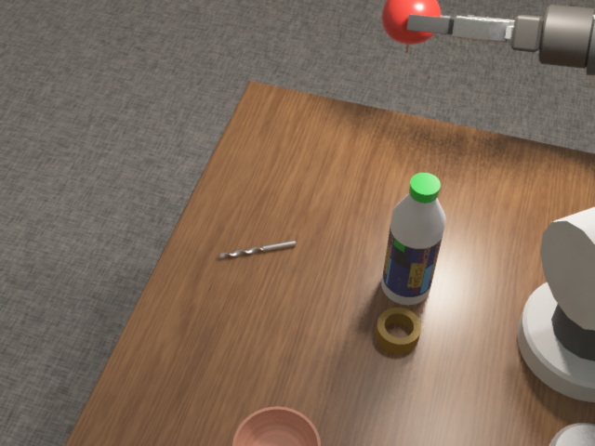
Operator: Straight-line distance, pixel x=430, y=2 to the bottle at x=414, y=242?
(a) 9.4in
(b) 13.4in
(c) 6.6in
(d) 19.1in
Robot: b
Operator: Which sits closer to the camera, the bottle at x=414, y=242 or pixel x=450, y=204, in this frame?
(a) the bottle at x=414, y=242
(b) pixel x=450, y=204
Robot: a
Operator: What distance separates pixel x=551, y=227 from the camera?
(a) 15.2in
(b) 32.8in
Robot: b
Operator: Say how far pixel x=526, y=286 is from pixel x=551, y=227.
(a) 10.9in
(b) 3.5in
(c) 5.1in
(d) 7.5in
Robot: d
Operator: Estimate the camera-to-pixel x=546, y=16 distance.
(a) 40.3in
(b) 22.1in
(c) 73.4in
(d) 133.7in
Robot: a
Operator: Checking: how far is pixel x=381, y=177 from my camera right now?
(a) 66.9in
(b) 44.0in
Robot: b
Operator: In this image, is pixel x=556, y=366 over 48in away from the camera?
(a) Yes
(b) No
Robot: b
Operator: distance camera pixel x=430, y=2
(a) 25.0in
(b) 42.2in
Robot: b
